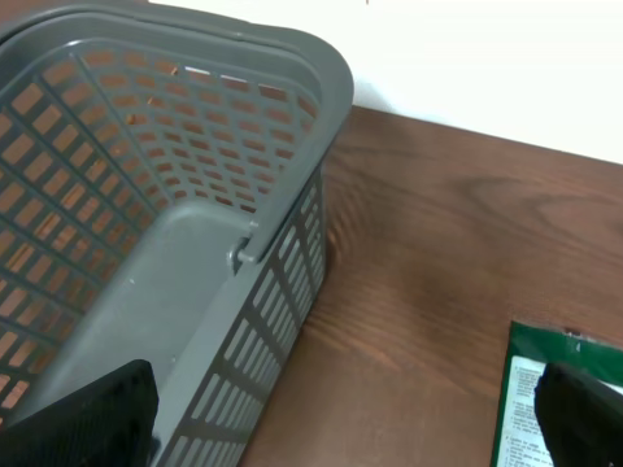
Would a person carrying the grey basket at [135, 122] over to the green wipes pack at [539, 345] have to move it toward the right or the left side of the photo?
right
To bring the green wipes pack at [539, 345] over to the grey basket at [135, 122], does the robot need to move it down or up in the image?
up
